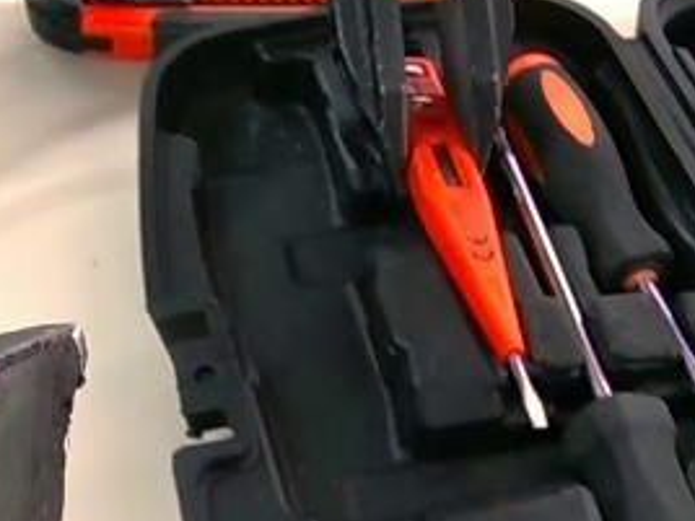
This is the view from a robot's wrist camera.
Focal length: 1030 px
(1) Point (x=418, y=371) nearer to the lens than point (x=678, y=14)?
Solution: Yes
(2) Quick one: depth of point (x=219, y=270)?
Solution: Around 10 inches
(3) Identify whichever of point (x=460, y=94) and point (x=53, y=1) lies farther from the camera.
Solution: Point (x=53, y=1)
